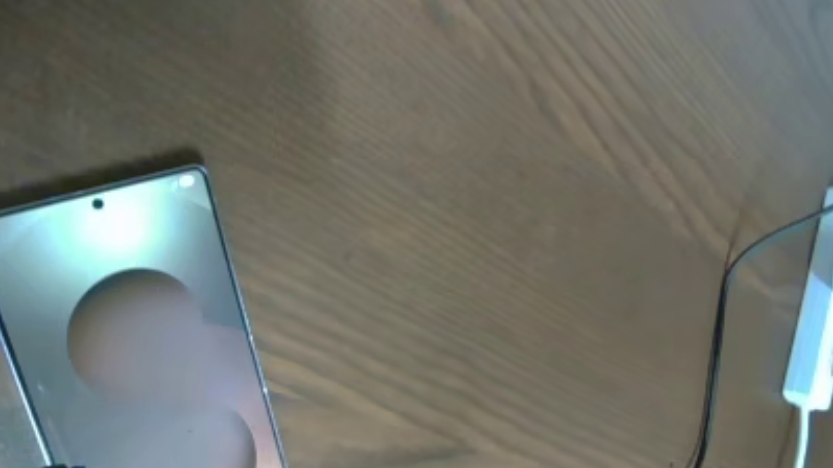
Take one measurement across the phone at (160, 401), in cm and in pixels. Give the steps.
True size ≈ 7.9 cm
Endpoints: (36, 436), (261, 374)
Size in pixels = √((261 − 36)² + (436 − 374)²) = 233 px
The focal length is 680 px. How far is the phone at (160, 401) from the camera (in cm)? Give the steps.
Depth = focal length × true size / size in pixels = 680 × 7.9 / 233 = 23.1 cm
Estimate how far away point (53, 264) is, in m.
0.215
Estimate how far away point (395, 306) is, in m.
0.312
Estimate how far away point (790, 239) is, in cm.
59.4
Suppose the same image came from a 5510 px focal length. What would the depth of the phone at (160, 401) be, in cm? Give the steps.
Depth = focal length × true size / size in pixels = 5510 × 7.9 / 233 = 186.8 cm
